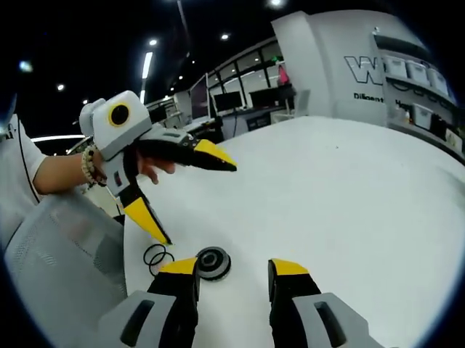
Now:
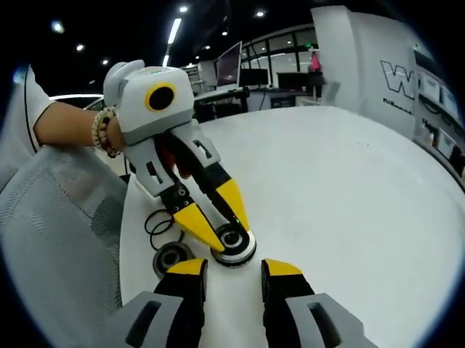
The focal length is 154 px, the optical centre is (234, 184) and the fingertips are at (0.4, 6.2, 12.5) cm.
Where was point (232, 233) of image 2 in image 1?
[210, 254]
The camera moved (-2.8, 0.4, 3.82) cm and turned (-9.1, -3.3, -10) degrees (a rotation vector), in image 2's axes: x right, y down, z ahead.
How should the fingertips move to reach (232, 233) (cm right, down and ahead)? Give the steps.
In image 1: (210, 254)
Lens distortion: too large to triangulate
Depth ~ 13.5 cm
Right of the camera ~ -0.1 cm
Down from the camera ~ 4.5 cm
From the fingertips = (right, down, depth) - fingertips = (-0.1, 4.5, 13.5) - (0.4, 6.2, 12.5) = (-0.5, -1.7, 1.0) cm
Between the fingers? maybe
